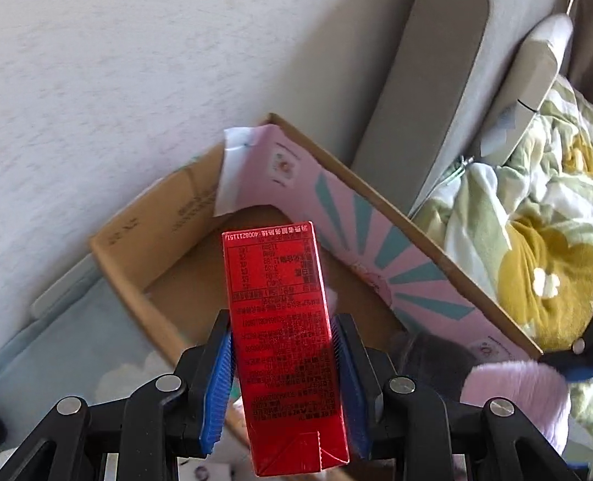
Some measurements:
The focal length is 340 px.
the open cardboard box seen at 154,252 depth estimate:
10.2 inches
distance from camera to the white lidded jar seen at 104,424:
not found
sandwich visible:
false
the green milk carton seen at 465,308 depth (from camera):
not in this picture
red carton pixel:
283,340
